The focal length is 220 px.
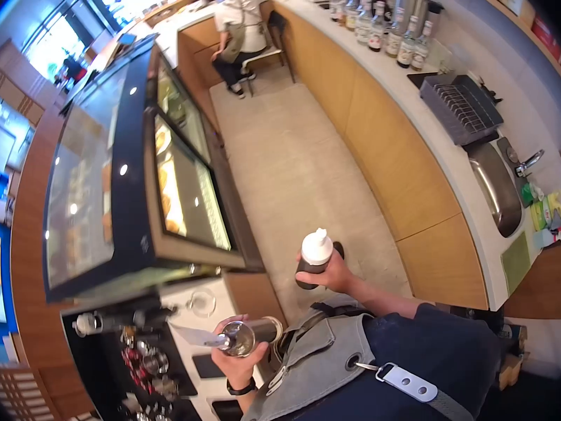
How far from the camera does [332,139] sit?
1667 mm

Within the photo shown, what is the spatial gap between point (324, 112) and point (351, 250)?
1.195 meters

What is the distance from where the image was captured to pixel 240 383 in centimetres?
31.5

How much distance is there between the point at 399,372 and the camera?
5.97 inches

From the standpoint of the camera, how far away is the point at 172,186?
33.41 inches

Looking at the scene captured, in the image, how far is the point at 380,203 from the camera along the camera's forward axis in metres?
1.388

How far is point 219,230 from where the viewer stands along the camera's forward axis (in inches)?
41.79

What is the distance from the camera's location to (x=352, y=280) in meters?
0.418

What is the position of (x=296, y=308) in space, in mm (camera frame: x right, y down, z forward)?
(116, 693, 1424)

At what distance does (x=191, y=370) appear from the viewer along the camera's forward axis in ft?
1.705

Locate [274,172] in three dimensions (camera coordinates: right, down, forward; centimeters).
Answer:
(-4.6, -28.8, 164.4)

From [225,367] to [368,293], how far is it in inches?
12.72

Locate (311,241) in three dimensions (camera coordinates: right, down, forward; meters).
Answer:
(0.052, 0.051, 0.358)

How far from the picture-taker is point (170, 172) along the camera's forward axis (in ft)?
2.830
